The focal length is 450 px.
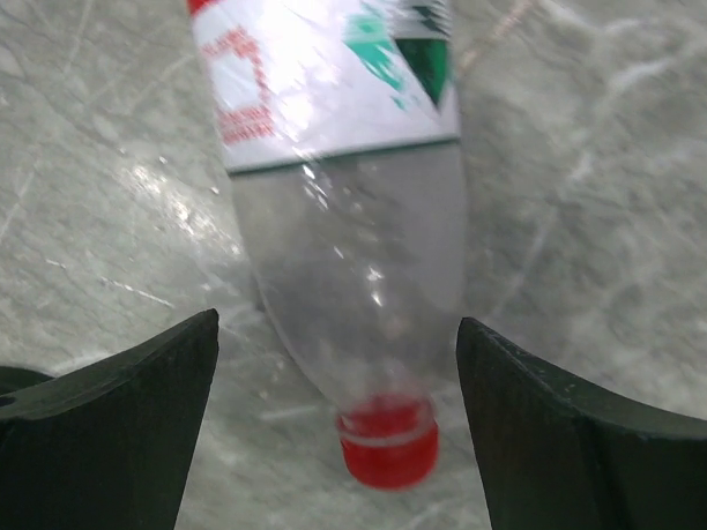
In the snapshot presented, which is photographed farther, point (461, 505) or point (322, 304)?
point (461, 505)

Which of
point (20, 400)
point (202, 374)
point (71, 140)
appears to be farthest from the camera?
point (71, 140)

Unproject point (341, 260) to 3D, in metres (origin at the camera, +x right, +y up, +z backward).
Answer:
(-0.003, 0.001, -0.112)

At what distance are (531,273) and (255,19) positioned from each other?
0.12 m

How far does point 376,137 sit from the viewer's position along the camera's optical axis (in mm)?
96

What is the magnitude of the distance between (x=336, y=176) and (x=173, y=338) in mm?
59

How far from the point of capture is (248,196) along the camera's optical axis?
110 mm

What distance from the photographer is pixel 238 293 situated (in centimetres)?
17.2

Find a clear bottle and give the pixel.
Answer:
[334,141]

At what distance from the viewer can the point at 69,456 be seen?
7.2 centimetres

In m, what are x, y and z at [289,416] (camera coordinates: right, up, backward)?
(-0.026, -0.062, -0.186)

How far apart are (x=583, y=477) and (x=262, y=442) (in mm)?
150

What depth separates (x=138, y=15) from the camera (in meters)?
0.15

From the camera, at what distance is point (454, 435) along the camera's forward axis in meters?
0.18

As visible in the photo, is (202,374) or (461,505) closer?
(202,374)

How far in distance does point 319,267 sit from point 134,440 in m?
0.06

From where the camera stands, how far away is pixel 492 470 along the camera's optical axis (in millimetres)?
107

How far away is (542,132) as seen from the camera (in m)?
0.15
